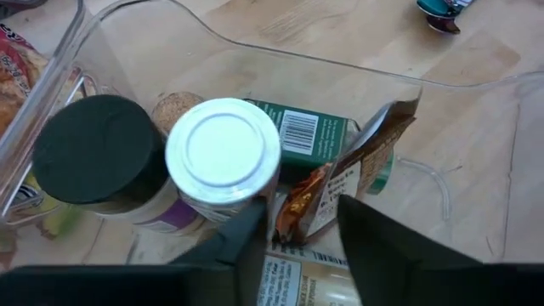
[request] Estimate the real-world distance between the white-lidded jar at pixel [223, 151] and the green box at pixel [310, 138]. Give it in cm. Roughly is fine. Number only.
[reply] 9
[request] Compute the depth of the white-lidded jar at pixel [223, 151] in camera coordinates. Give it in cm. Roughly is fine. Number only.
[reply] 11
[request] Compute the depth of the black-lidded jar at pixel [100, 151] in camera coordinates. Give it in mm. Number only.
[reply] 104
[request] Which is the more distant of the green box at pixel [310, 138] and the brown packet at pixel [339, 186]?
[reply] green box
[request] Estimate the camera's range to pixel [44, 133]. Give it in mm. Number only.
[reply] 106
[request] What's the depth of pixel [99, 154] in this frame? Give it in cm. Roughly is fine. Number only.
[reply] 10
